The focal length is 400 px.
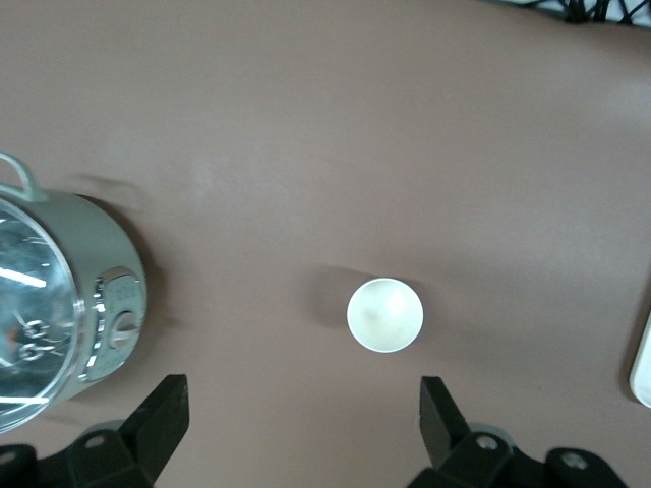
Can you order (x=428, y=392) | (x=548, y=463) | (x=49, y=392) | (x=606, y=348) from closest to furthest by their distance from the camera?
(x=548, y=463) → (x=428, y=392) → (x=49, y=392) → (x=606, y=348)

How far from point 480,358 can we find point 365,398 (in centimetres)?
15.1

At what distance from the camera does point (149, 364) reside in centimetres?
50.6

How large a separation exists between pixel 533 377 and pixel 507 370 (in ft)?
0.11

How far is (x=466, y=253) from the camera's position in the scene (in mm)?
477

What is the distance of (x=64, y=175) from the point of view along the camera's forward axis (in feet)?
1.62

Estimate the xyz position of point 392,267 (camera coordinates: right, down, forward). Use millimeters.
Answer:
(77, 24, 482)

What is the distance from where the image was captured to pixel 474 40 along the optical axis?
0.46 m

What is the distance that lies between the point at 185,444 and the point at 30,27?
55.8cm

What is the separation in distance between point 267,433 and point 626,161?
1.805 feet

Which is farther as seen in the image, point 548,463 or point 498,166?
point 498,166

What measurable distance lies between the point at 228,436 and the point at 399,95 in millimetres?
478

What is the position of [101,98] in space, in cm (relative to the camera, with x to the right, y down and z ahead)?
(-28.2, -18.6, 48.4)

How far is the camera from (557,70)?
1.498 feet

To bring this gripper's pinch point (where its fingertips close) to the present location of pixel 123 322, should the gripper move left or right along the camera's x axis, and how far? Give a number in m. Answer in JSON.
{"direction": "left", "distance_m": 0.205}

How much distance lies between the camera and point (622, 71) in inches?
17.86

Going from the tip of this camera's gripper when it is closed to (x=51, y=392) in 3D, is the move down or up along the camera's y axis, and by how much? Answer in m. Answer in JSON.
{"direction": "down", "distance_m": 0.077}

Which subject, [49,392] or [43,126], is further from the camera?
[43,126]

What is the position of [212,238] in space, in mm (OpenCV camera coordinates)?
(-145, -12, 490)

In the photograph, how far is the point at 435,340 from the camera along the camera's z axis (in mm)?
486

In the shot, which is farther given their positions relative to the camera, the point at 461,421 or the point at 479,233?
the point at 479,233

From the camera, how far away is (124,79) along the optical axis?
0.48 metres

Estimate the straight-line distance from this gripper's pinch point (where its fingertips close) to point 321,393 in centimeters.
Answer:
35.5

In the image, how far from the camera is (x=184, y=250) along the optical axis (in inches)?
19.40

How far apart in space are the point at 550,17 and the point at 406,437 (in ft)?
1.75

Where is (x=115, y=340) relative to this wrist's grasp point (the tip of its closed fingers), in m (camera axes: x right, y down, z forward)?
(-0.209, 0.032, 0.239)

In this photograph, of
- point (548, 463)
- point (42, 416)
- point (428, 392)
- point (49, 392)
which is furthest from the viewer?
point (42, 416)
